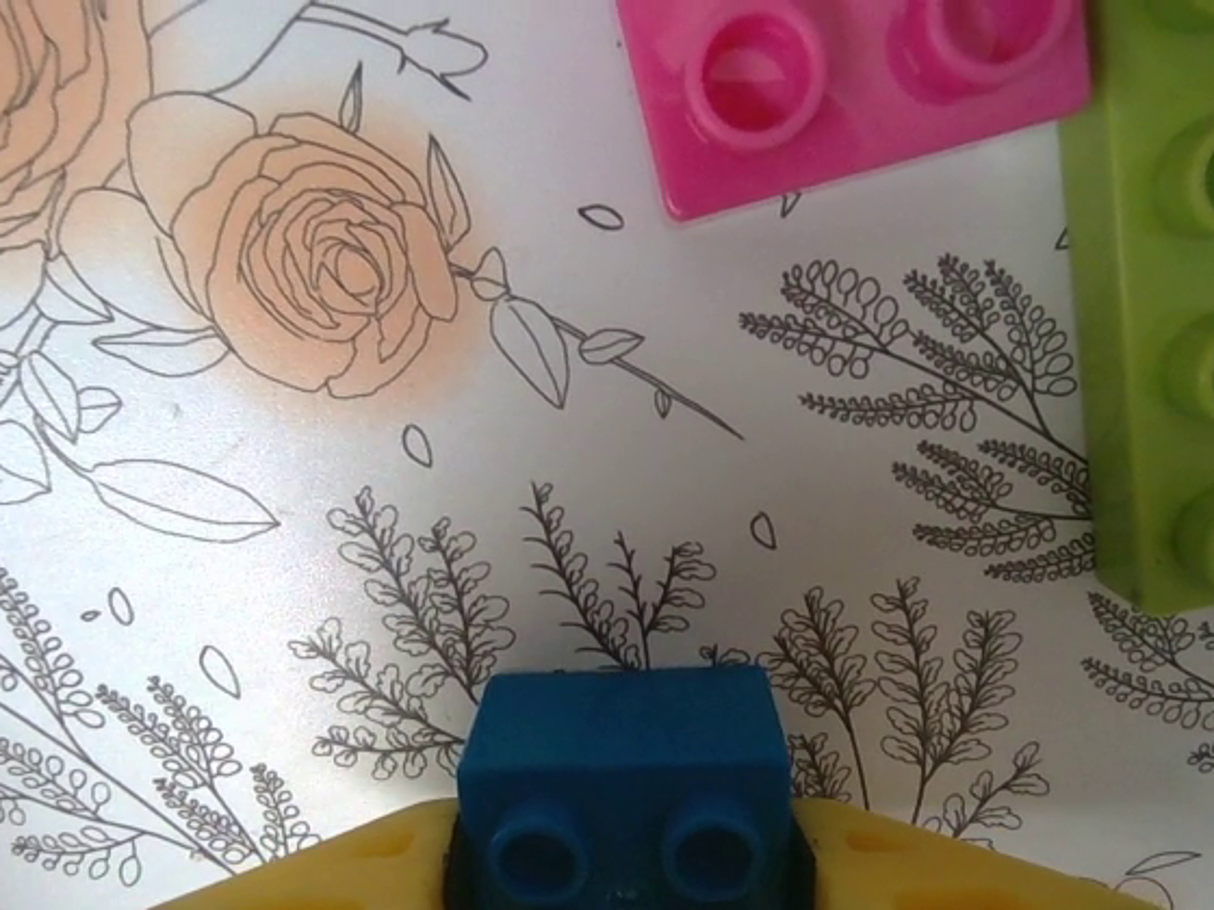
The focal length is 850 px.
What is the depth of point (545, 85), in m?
0.078
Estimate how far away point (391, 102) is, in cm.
7.9
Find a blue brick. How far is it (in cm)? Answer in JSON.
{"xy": [618, 833], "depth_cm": 7.9}
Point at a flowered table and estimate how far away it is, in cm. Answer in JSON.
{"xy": [248, 544], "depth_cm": 9.3}
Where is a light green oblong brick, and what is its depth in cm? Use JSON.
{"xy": [1199, 304], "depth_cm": 7.4}
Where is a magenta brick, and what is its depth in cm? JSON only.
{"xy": [863, 98], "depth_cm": 6.7}
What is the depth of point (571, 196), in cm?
8.1
